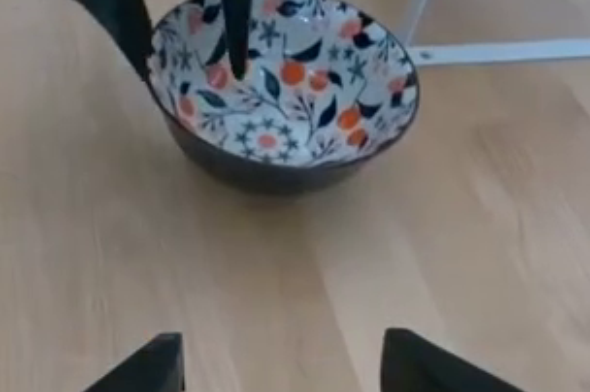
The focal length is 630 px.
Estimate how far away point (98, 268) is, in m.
0.273
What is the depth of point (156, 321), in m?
0.261
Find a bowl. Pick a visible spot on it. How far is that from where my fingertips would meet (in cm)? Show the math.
Where the fingertips would meet: pixel (278, 353), depth ≈ 10.9 cm
Bowl: pixel (280, 129), depth ≈ 32.1 cm
Ahead = object depth - fingertip depth = 32.1 - 10.9 = 21.2 cm
Right of the fingertips ≈ 2.2 cm
Down from the fingertips ≈ -7.8 cm
Total distance = √(ahead² + right² + down²) = √(21.2² + 2.2² + (-7.8)²) = 22.7 cm
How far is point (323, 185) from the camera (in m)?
0.284
